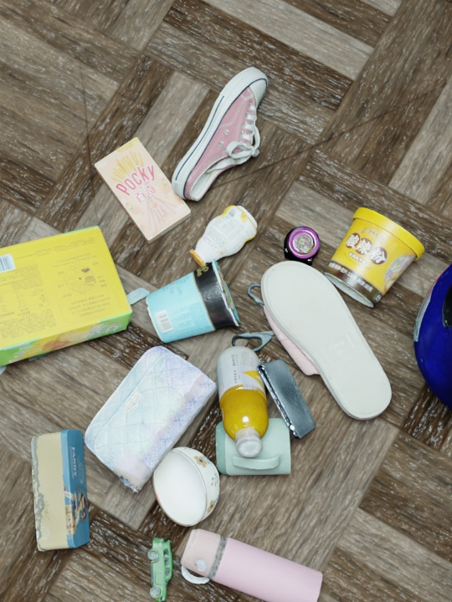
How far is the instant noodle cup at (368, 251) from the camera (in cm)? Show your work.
Opposite edges: (395, 222), (347, 294)
Physical span ≈ 13.1 cm
Span in pixels = √((395 − 347)² + (294 − 222)²) = 87 px
Focal length ≈ 770 px
Distance = focal length × physical span ÷ span in pixels = 770 × 13.1 ÷ 87 = 115.9 cm
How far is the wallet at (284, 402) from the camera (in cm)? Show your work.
Opposite edges: (269, 362), (306, 435)
Physical span ≈ 12.1 cm
Span in pixels = √((306 − 269)² + (435 − 362)²) = 82 px
Distance = focal length × physical span ÷ span in pixels = 770 × 12.1 ÷ 82 = 113.6 cm
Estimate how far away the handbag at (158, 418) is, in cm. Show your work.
Opposite edges: (189, 362), (108, 468)
Physical span ≈ 19.5 cm
Span in pixels = √((189 − 108)² + (468 − 362)²) = 133 px
Distance = focal length × physical span ÷ span in pixels = 770 × 19.5 ÷ 133 = 112.9 cm
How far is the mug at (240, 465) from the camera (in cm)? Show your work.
Opposite edges: (215, 446), (290, 446)
Physical span ≈ 10.8 cm
Span in pixels = 290 − 215 = 75 px
Distance = focal length × physical span ÷ span in pixels = 770 × 10.8 ÷ 75 = 110.9 cm
